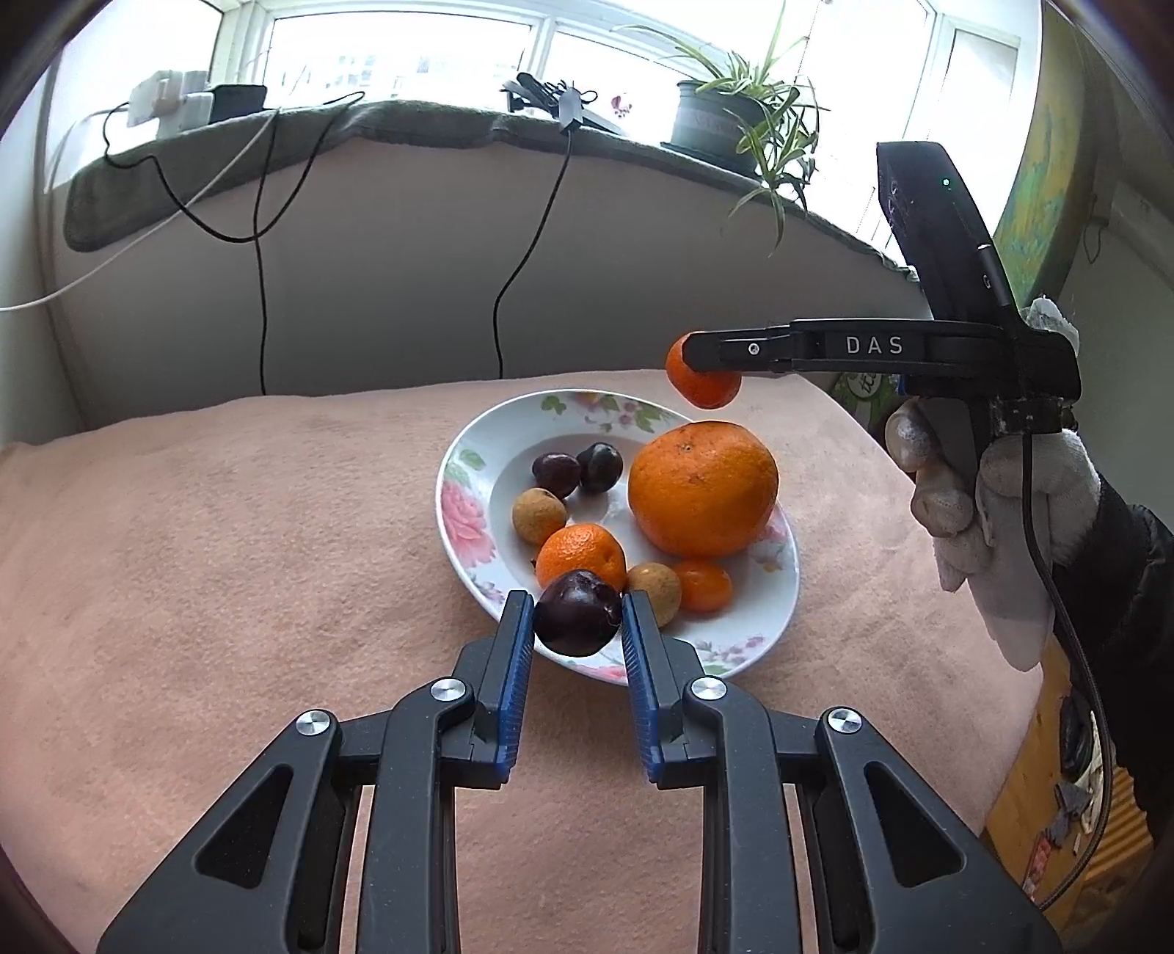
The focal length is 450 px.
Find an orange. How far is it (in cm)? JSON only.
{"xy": [703, 488], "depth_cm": 19.0}
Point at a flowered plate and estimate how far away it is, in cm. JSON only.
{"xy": [491, 455], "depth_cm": 22.4}
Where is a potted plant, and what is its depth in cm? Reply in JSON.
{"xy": [768, 127], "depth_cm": 32.7}
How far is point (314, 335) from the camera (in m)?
0.347
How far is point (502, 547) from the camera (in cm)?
19.3
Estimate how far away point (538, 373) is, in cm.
48.5
